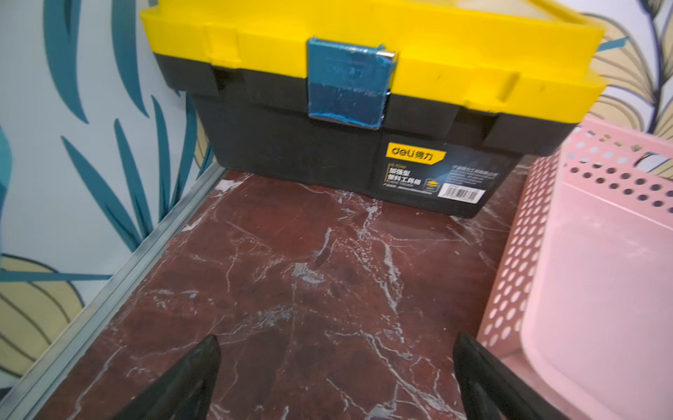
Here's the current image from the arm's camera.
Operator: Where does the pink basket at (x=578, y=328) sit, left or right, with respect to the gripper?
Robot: right
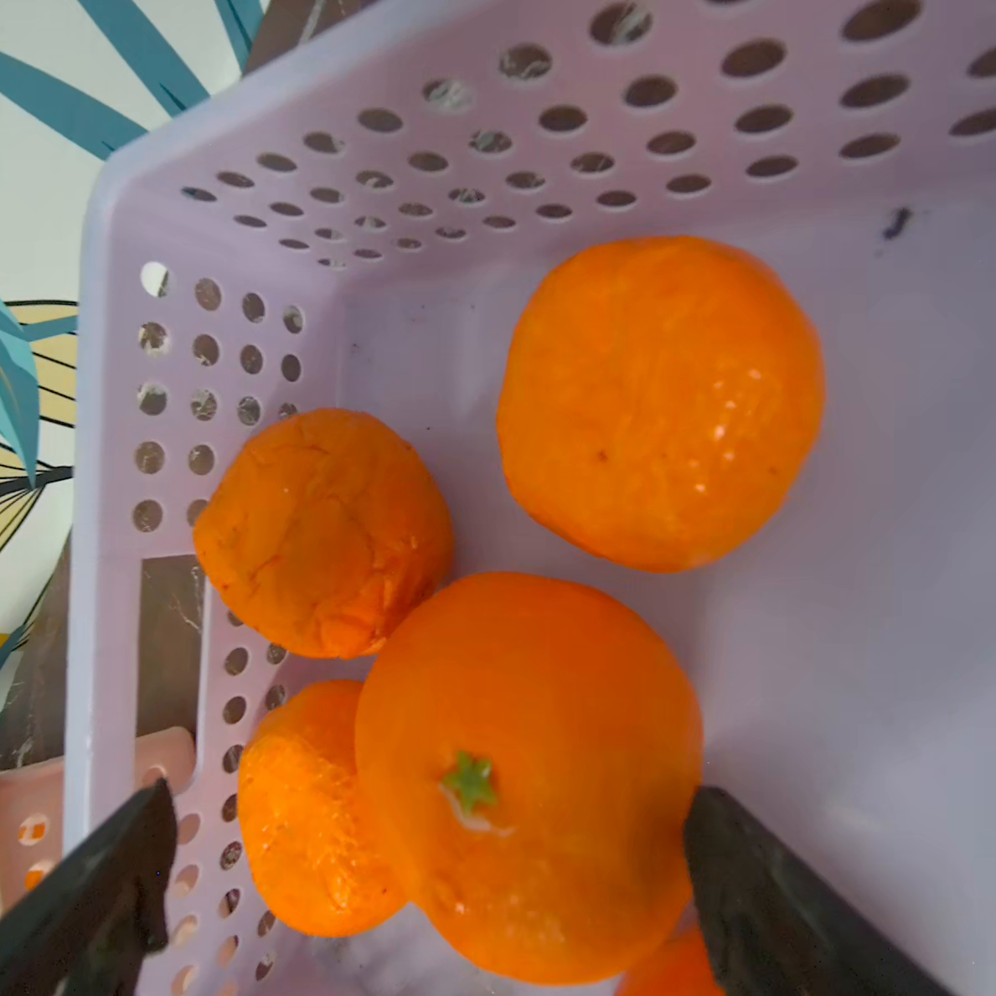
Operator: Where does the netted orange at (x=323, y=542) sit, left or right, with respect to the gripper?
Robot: left
